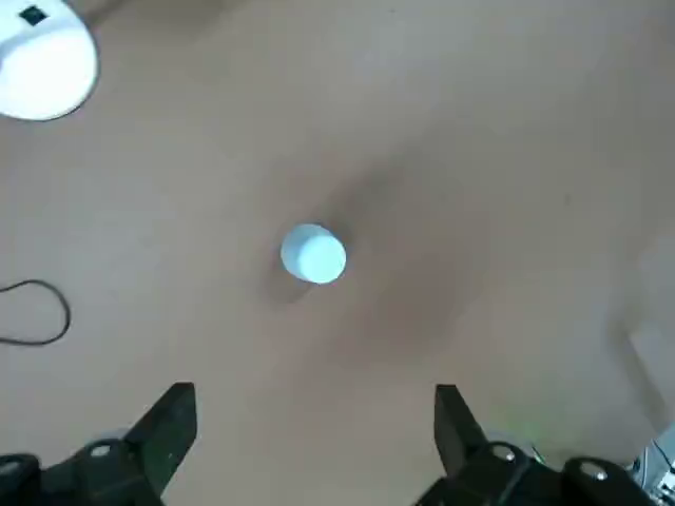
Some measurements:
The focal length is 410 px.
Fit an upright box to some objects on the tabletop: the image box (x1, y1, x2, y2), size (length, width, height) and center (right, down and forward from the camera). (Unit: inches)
- white round object: [281, 223, 347, 285], [2.7, 2.5, 3.3], [-1.4, 0.0, 20.2] in

